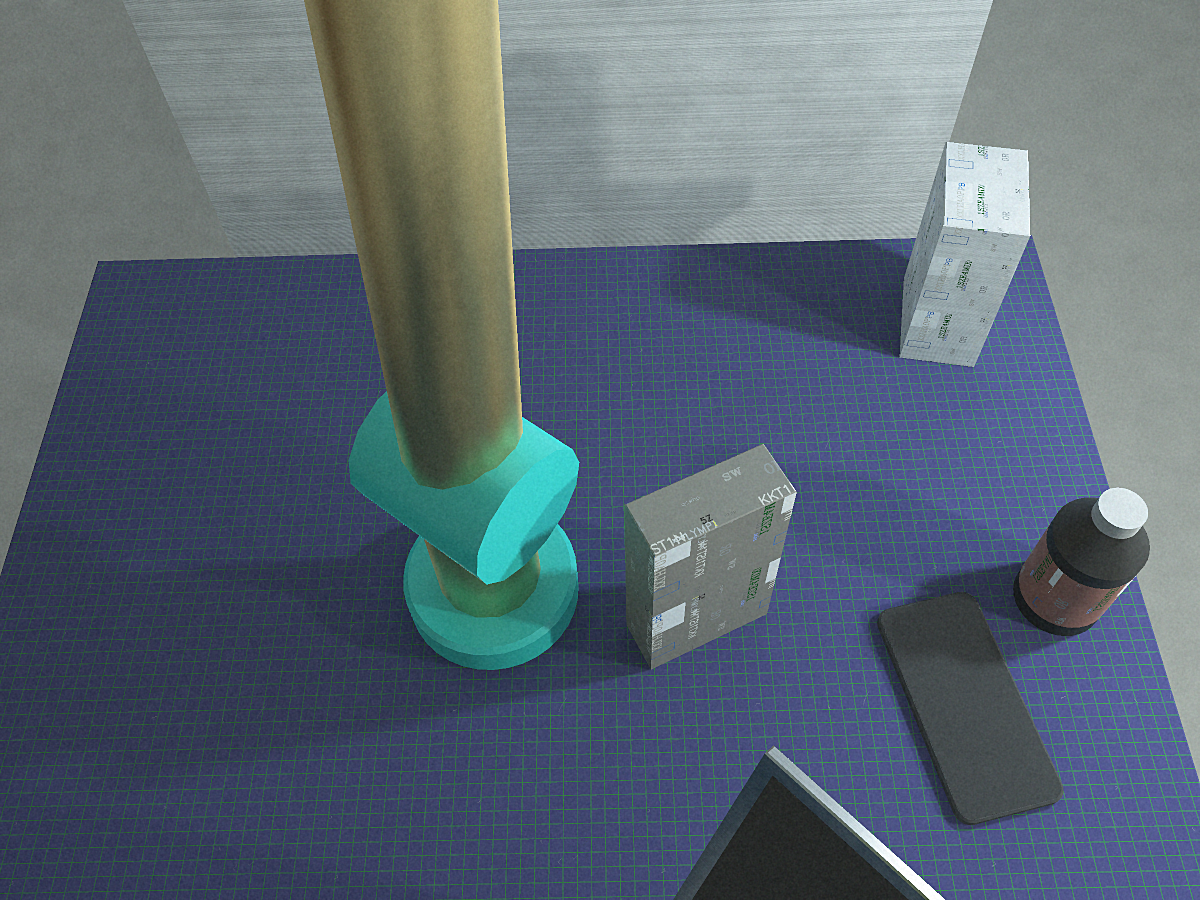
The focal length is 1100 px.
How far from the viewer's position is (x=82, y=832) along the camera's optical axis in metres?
0.730

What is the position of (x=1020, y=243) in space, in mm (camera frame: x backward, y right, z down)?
(-793, 303, -149)

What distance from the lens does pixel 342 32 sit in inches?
15.63

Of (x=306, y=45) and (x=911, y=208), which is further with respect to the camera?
(x=911, y=208)

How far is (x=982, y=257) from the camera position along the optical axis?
0.811m

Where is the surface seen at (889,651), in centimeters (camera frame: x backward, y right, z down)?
(-77.8, 20.4, 14.2)

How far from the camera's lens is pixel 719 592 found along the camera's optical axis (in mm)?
724

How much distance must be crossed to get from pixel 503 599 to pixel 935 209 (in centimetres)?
44.0

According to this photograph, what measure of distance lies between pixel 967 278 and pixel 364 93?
0.555 m

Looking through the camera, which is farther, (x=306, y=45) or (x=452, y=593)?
(x=306, y=45)

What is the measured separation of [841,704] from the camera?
763 millimetres

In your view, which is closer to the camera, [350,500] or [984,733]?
[984,733]

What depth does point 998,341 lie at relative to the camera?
36.63 inches

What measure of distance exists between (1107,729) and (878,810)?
171mm

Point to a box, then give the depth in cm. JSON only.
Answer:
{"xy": [705, 554], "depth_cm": 66.4}

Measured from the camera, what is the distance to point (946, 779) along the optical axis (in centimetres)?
72.6

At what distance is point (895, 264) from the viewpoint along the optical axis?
0.980 m

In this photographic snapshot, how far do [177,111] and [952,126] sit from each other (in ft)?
2.838
